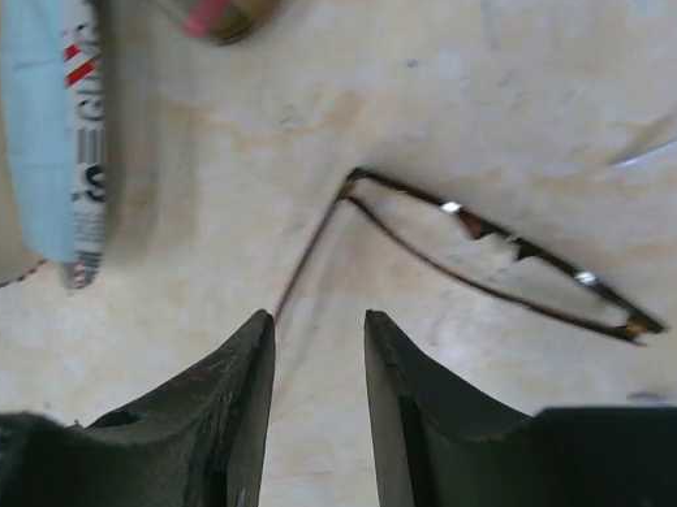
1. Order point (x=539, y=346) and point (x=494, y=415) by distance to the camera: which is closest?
Going with point (x=494, y=415).
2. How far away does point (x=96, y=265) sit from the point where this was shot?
Estimated at 217 mm.
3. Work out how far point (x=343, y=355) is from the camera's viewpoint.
It's roughly 259 mm from the lens.
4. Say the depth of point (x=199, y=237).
Around 257 mm.
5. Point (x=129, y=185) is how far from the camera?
Approximately 256 mm.
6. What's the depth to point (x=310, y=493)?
It's about 270 mm away.
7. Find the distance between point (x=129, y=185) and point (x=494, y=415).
229 mm
